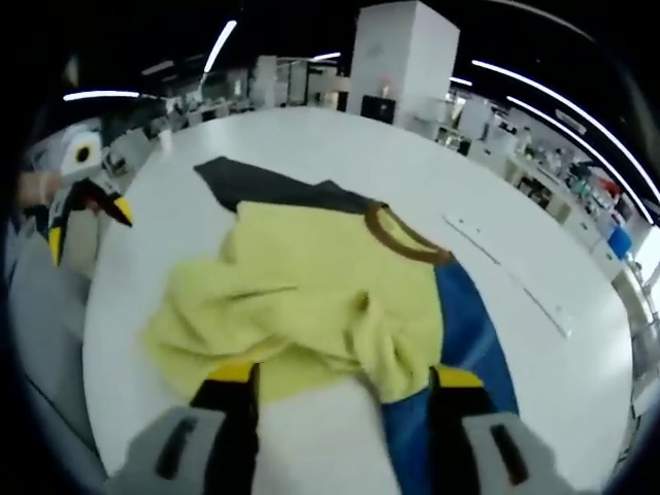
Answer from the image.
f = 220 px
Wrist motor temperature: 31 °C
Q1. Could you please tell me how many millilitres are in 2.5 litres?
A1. 2,500 millilitres

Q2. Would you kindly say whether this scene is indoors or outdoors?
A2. Indoors

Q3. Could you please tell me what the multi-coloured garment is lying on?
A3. A white table

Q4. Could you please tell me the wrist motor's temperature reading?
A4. 31 °C

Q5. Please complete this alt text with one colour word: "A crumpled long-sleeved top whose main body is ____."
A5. Yellow

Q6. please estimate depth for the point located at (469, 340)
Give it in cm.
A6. 17.0 cm

